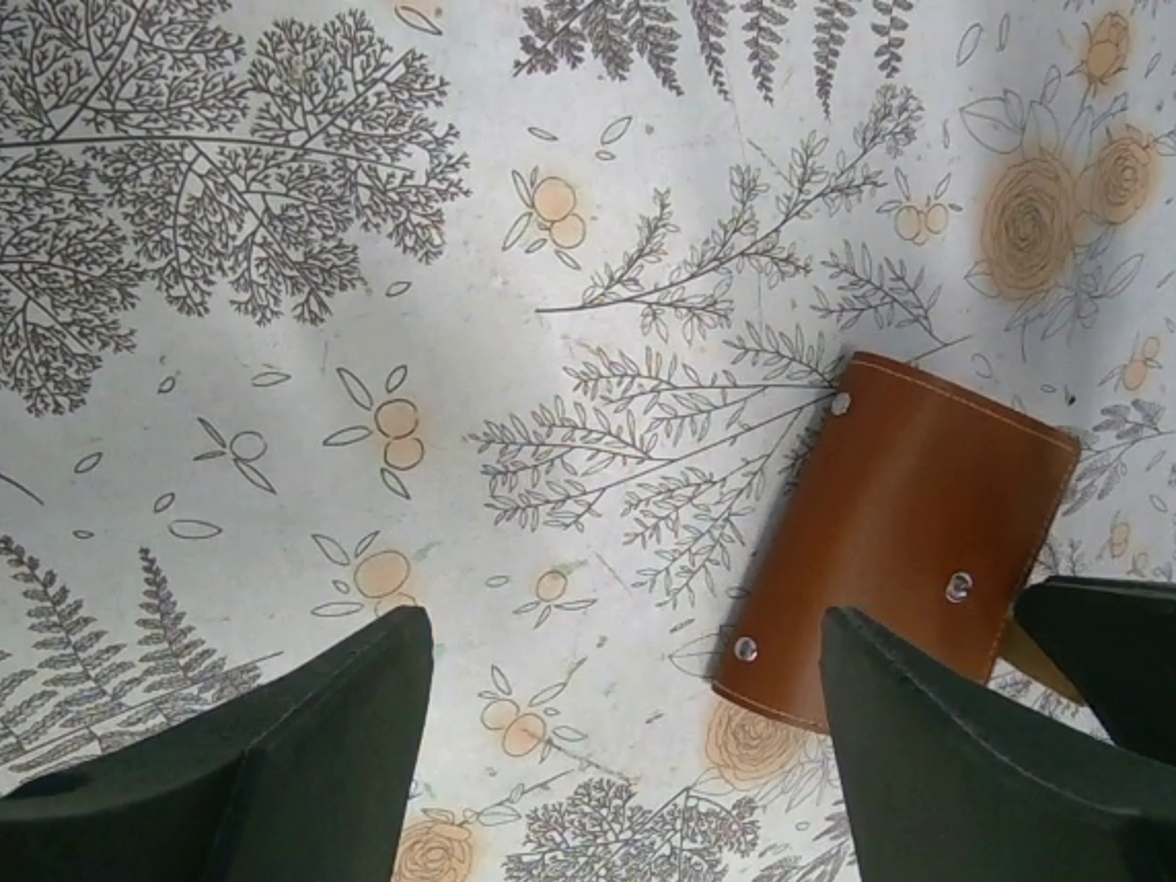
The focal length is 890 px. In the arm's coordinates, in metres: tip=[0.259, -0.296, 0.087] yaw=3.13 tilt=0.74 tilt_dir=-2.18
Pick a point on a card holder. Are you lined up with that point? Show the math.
Card holder: at (917, 512)
Going straight down, the gripper lands at: (488, 503)
Error right in the picture ~ 0.113 m
Error up in the picture ~ -0.010 m
Picture right, in the arm's axes = (cos(yaw), sin(yaw)) = (cos(3.13), sin(3.13)) = (-1.000, 0.012)
Picture up, in the arm's axes = (-sin(yaw), cos(yaw)) = (-0.012, -1.000)
Move = error right * picture right + error up * picture up = 0.113 * (-1.000, 0.012) + (-0.010) * (-0.012, -1.000) = (-0.113, 0.011) m
Goal = tip + move = (0.259, -0.296) + (-0.113, 0.011) = (0.146, -0.285) m
Length of the move = sqrt((-0.113)**2 + 0.011**2) = 0.114 m
Lined up (within 0.02 m)? 0.114 >= 0.02, so no
